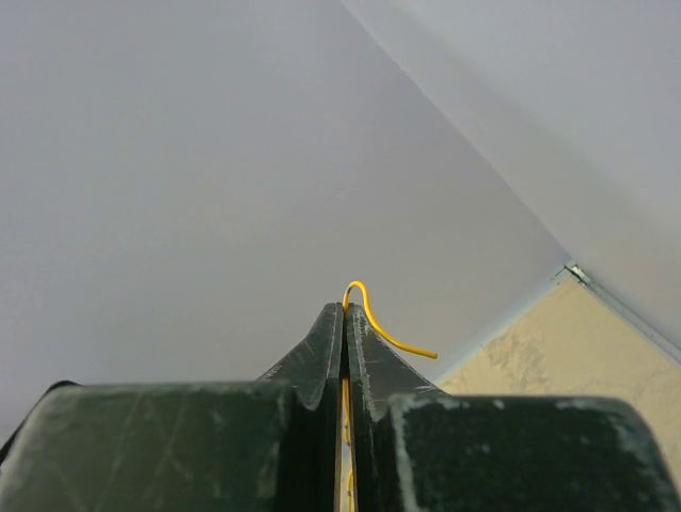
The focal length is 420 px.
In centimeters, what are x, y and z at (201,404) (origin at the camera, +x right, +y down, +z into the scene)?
(-1.1, 1.2, 3.4)

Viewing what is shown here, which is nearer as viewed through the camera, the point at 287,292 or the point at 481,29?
the point at 481,29

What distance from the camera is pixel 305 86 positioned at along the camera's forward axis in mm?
717

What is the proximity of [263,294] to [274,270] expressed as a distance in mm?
62

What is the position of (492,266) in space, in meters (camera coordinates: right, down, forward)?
(0.335, 0.024, 0.917)

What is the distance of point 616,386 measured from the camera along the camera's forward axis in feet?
2.265

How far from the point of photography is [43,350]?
2.973 feet

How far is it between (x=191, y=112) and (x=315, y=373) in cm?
73.2

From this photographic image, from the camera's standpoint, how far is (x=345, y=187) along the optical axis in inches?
31.78

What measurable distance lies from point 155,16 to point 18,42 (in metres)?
0.210

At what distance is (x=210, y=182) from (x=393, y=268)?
0.406m

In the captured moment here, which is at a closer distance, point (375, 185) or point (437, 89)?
point (437, 89)

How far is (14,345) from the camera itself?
89.5cm

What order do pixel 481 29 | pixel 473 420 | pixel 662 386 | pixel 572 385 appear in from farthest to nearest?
pixel 572 385 > pixel 662 386 > pixel 481 29 > pixel 473 420

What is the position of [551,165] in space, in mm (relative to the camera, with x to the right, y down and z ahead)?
(289, -124, 568)

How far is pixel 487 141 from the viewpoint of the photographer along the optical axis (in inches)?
28.04

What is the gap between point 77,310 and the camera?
0.871m

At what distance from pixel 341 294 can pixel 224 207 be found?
0.304 meters

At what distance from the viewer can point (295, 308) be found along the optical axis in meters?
0.921

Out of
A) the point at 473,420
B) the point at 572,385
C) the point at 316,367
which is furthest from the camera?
the point at 572,385

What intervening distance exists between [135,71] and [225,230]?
305 mm

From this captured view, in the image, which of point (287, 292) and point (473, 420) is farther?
point (287, 292)

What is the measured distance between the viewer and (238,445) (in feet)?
0.103
